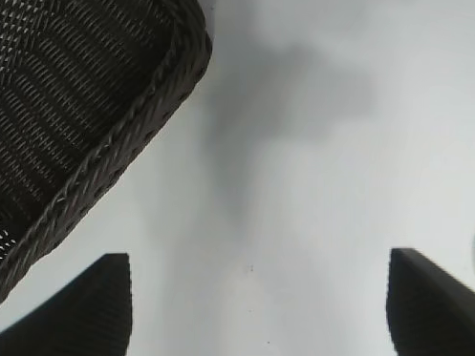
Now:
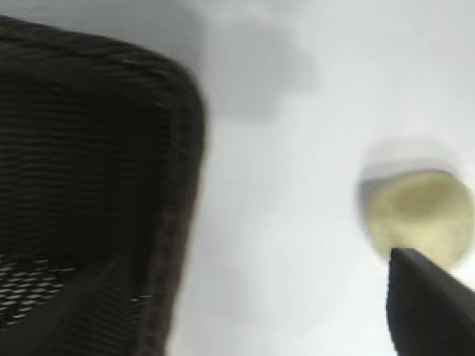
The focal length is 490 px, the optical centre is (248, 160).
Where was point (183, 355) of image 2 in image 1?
out of view
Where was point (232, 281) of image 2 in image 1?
out of view
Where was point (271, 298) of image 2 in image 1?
out of view
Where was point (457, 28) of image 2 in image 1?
out of view
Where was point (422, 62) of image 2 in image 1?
out of view
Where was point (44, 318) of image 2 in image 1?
on the gripper
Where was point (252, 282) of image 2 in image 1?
out of view
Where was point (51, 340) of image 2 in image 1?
on the gripper
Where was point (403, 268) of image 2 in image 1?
on the gripper
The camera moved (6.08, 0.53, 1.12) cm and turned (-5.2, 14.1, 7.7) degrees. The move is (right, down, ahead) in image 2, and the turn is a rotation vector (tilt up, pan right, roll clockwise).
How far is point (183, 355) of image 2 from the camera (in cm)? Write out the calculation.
Match in image 1: out of view, so can't triangulate
Depth by eye ≈ 32.4 cm
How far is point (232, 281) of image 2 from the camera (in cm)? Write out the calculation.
Match in image 1: out of view, so can't triangulate
Depth by eye ≈ 31.8 cm
